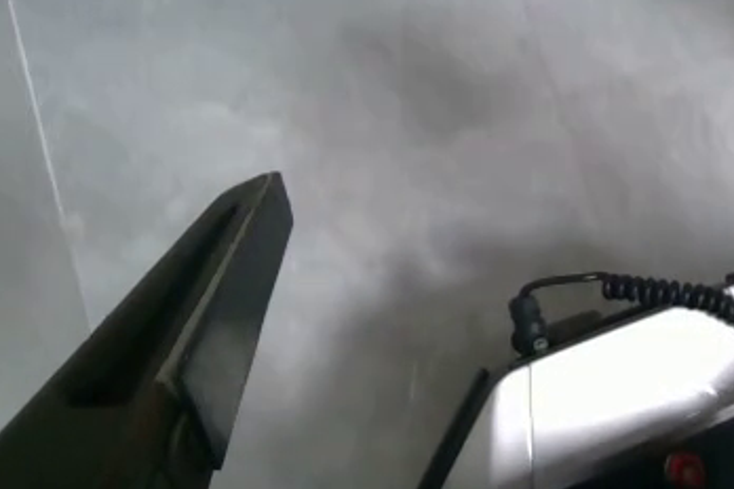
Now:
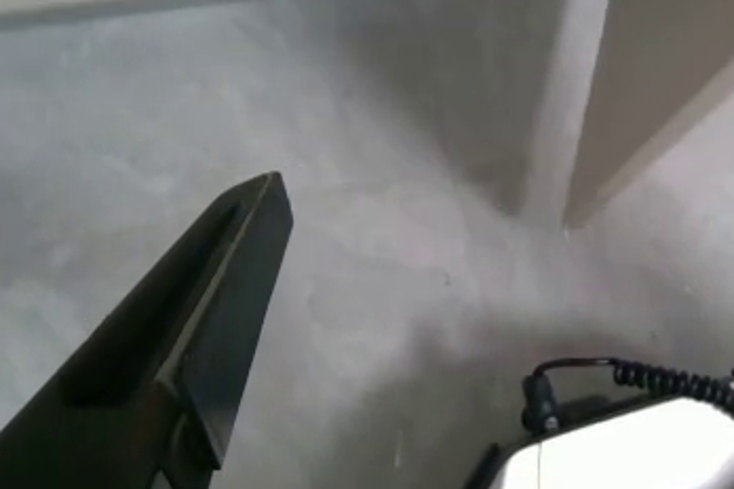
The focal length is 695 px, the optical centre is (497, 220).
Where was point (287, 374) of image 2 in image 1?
[412, 314]
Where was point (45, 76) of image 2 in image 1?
[131, 25]
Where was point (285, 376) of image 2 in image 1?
[410, 316]
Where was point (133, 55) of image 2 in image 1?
out of view
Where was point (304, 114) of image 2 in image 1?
[401, 46]
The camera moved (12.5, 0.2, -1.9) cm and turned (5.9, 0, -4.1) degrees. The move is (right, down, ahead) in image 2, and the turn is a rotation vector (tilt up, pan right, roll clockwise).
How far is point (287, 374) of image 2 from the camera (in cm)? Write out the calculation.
Match in image 1: (412, 314)
Lens distortion: small
With the camera's turn undone = (412, 314) rotated by (-5.9, 0, 4.1) degrees = (401, 382)
Parallax in x = 401 − 287 = 114 px
Pixels from centre = 401 − 497 = -96 px
Depth = (focal length × move right − pixels from centre × move ahead) ÷ parallax = (695 × 12.5 − (-96) × (-1.9)) ÷ 114 = (8687.5 − 182.4) ÷ 114 = 8505.1 ÷ 114 = 74.6 cm
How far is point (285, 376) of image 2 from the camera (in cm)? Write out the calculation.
Match in image 1: (410, 316)
Lens distortion: small
With the camera's turn undone = (410, 316) rotated by (-5.9, 0, 4.1) degrees = (399, 384)
Parallax in x = 399 − 285 = 114 px
Pixels from centre = 399 − 497 = -98 px
Depth = (focal length × move right − pixels from centre × move ahead) ÷ parallax = (695 × 12.5 − (-98) × (-1.9)) ÷ 114 = (8687.5 − 186.2) ÷ 114 = 8501.3 ÷ 114 = 74.6 cm
